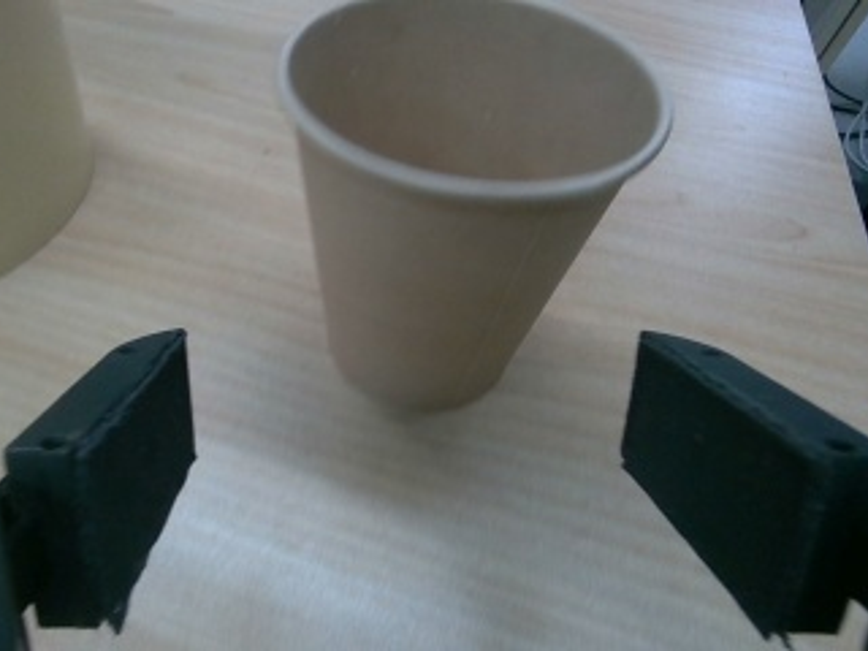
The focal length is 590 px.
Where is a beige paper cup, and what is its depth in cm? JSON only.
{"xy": [478, 112], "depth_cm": 15.0}
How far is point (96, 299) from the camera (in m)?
0.18
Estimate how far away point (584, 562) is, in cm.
13.6
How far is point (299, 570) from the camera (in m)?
0.13
